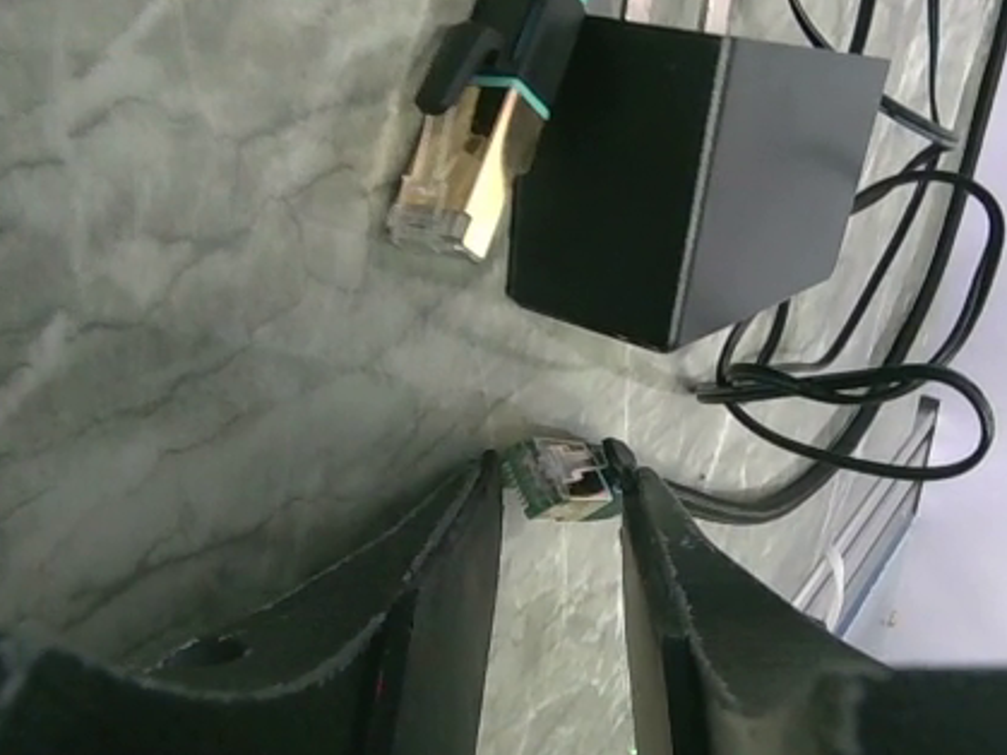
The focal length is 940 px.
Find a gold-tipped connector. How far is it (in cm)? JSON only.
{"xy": [479, 145], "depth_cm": 11.3}
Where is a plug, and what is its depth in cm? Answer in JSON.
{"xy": [686, 193], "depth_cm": 12.4}
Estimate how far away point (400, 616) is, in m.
0.085
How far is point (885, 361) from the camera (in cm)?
38.8
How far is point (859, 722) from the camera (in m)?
0.032
